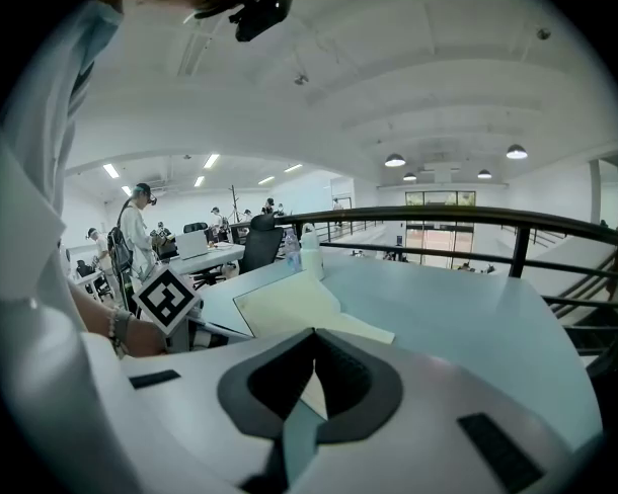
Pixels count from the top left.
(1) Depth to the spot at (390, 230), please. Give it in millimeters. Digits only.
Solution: 6518
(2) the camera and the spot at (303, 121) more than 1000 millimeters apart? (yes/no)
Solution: Yes.
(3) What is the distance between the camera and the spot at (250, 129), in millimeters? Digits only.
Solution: 2177
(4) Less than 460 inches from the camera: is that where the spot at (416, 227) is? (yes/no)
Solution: Yes.
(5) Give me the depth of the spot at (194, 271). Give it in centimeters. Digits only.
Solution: 112.9
